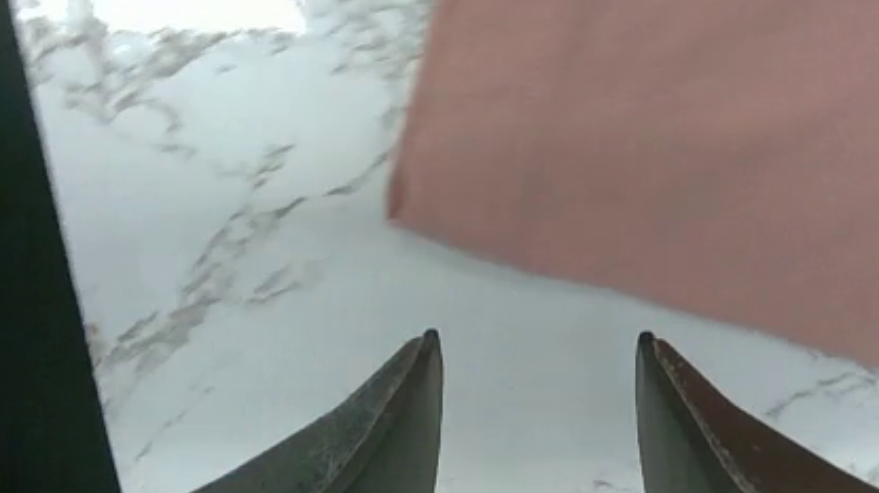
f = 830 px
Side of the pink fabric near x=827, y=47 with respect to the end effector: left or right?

Right.

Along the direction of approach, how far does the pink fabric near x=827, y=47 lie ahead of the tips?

Around 71 mm.

